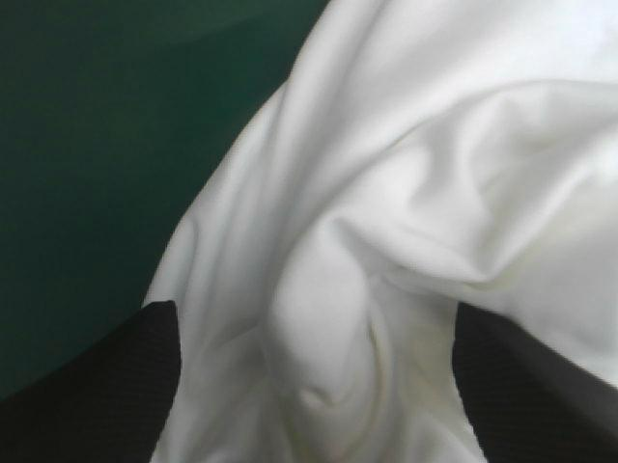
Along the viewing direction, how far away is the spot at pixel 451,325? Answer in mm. about 125 mm
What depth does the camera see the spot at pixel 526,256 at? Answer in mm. about 111 mm
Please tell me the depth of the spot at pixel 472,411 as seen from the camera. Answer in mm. about 112 mm
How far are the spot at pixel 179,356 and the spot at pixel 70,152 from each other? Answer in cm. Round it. about 9 cm
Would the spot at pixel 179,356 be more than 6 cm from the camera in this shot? yes
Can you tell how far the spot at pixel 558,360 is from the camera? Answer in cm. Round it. about 9 cm
